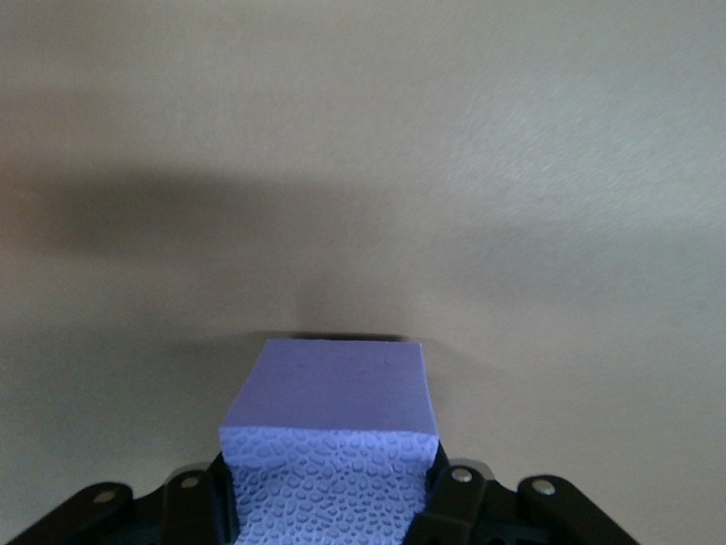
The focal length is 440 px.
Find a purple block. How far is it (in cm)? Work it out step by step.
Location: (329, 434)
Opposite edges: (221, 441), (438, 441)
Apparent size = 438 − 221 = 217 px
Physical size ≈ 6.0 cm
Depth = focal length × physical size / apparent size = 440 × 6.0 / 217 = 12.2 cm
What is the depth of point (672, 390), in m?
0.186
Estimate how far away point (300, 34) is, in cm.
16.4
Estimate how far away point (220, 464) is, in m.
0.125
